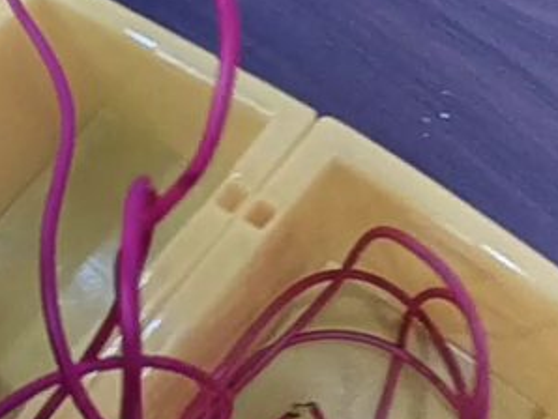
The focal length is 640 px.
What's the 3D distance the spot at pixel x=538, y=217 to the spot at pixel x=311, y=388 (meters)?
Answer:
0.11
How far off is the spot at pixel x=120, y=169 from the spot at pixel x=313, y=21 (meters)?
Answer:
0.11
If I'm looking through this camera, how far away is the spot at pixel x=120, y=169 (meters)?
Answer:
0.26
